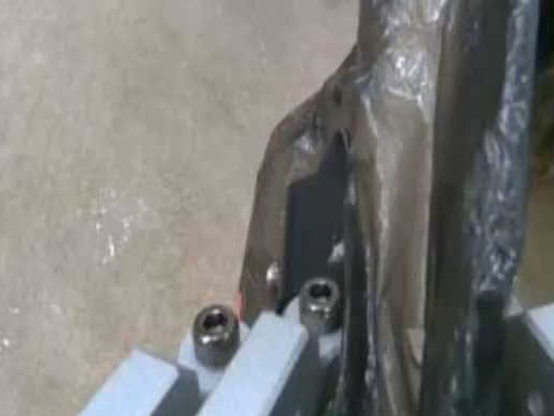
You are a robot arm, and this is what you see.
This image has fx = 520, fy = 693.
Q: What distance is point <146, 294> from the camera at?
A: 46.0cm.
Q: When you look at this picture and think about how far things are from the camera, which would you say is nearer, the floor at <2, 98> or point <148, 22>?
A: The floor at <2, 98>.
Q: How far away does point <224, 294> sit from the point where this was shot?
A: 48.2cm.
